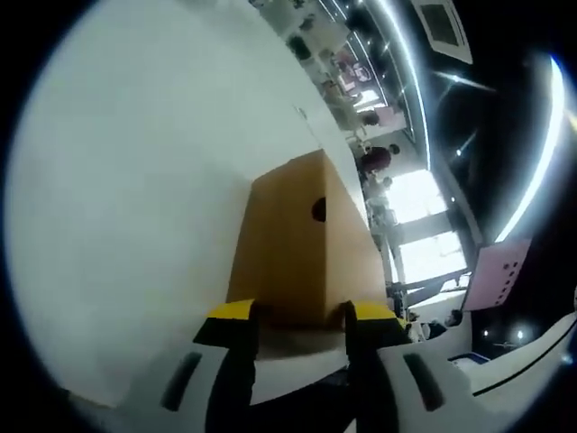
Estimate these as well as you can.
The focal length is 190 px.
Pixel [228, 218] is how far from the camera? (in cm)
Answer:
Pixel [228, 218] sits about 17.0 cm away.
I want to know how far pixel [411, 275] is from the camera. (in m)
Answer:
About 3.606 m from the camera.
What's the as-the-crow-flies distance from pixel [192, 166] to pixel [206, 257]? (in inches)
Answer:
Around 3.1 in.
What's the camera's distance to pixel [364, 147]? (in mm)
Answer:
That's 3711 mm.
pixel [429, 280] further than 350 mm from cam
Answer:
Yes.
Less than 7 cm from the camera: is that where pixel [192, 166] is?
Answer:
No.
